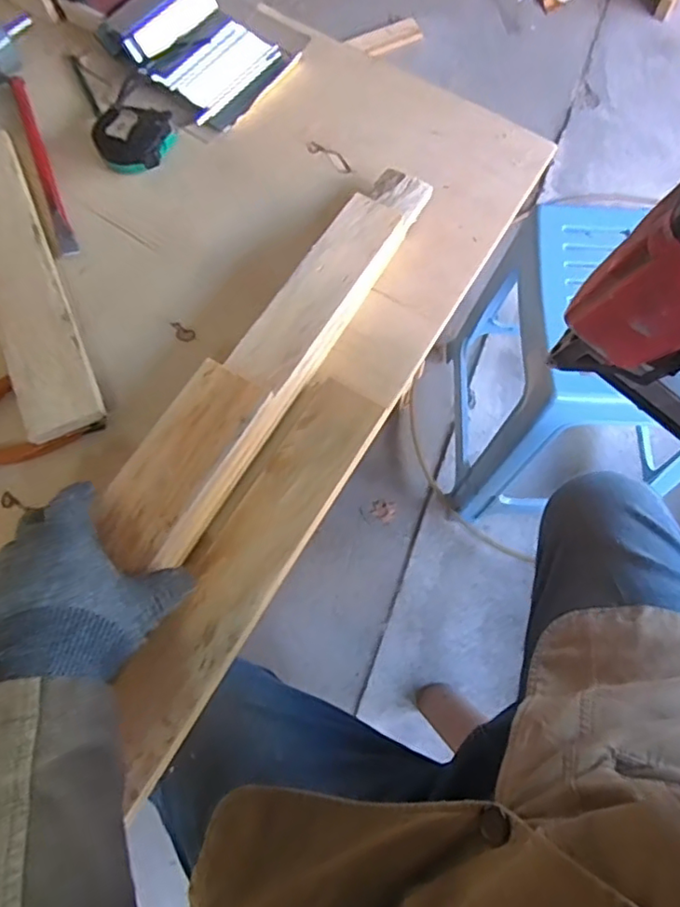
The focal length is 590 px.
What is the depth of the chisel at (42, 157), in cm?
60.3
